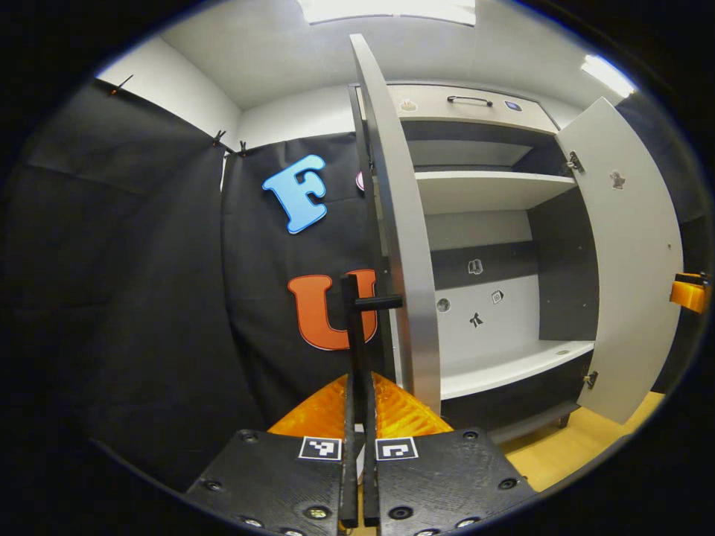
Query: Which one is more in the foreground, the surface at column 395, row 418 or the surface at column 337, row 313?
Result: The surface at column 395, row 418.
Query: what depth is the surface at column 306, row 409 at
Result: 0.092 metres.
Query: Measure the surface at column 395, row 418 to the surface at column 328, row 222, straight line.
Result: 0.726 metres.
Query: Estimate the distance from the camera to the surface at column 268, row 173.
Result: 0.806 metres.
